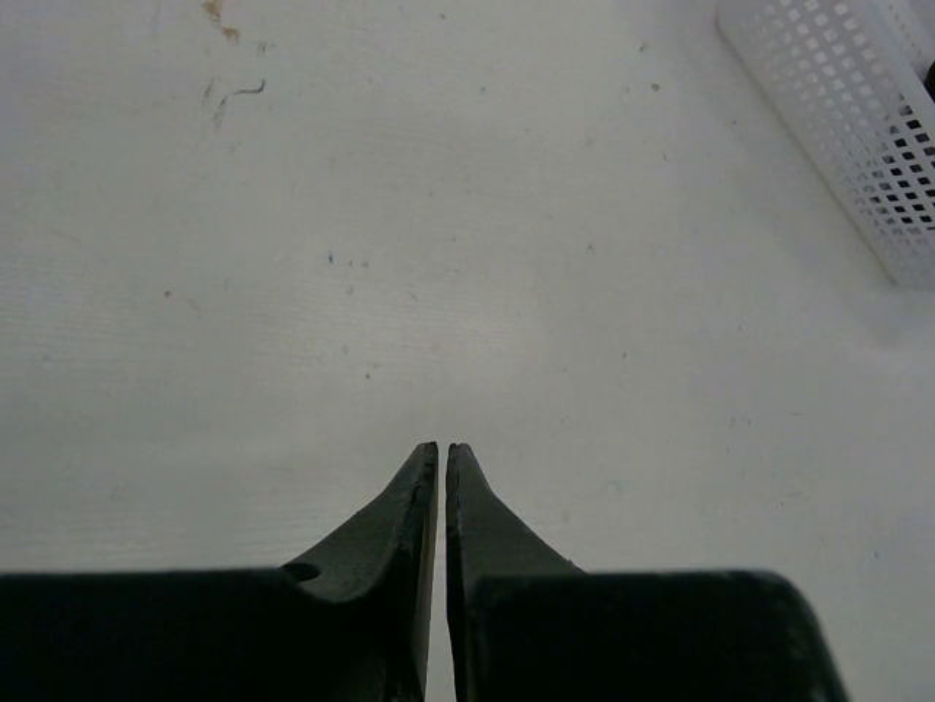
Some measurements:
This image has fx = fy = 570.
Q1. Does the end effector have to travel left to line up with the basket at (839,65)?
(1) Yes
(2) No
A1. (2) No

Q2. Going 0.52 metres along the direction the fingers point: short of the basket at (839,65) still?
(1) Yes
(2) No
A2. (2) No

